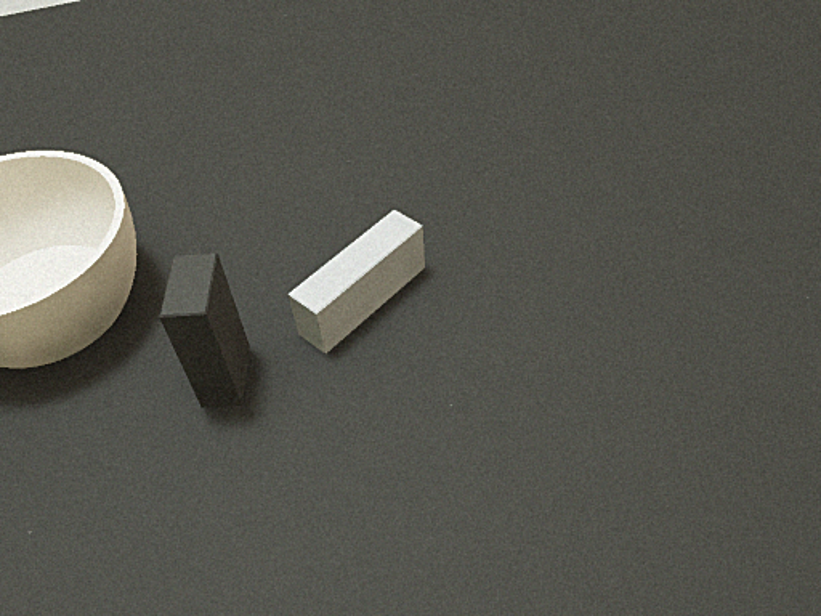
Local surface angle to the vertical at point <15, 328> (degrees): 4
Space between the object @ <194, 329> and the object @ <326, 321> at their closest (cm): 2.6
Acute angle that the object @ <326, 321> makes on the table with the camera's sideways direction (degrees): 48
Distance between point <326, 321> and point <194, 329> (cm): 7.2
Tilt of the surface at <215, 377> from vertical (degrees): 0
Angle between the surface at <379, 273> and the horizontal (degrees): 89
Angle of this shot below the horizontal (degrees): 49
